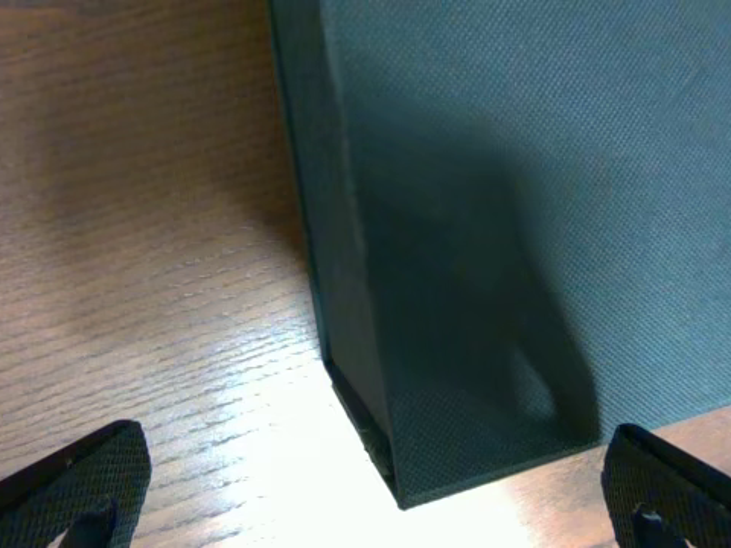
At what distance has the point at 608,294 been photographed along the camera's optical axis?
10.0 cm

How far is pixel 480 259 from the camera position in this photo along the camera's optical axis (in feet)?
0.307

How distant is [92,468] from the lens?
79 mm

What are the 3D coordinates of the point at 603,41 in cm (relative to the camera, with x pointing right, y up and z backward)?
(4.7, 4.6, -9.6)

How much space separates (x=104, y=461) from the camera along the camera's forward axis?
82 millimetres

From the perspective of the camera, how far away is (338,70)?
8.5cm

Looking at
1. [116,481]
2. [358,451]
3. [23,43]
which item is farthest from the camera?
[358,451]

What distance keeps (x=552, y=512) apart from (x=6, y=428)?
0.205 m

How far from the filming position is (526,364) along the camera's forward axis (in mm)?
97

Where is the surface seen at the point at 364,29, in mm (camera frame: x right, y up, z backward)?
(0, 42, -85)

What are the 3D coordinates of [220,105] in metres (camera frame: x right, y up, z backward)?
(-0.047, 0.054, -0.159)

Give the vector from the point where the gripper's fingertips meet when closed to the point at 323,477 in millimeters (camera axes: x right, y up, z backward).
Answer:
(-16, -41, -86)

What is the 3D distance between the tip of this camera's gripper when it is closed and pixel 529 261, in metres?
0.048

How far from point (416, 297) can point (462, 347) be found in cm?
1.3

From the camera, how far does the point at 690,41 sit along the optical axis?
0.100 meters

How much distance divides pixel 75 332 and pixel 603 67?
16.2 cm

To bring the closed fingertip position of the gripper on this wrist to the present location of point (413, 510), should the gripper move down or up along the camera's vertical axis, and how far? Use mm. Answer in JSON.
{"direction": "down", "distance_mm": 59}

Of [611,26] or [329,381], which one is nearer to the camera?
[611,26]

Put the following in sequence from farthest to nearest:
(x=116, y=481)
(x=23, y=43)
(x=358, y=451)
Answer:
(x=358, y=451) > (x=23, y=43) > (x=116, y=481)

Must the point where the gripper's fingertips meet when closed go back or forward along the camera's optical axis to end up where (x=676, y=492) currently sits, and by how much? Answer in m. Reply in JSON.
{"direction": "back", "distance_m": 0.023}

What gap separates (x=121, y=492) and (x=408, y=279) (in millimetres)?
64

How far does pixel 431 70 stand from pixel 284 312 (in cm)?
10.4

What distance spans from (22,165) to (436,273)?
0.434ft

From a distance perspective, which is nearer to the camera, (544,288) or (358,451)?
(544,288)

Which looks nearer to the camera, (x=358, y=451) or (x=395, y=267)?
(x=395, y=267)

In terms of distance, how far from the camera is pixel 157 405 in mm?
164

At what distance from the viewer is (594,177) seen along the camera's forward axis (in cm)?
9.8
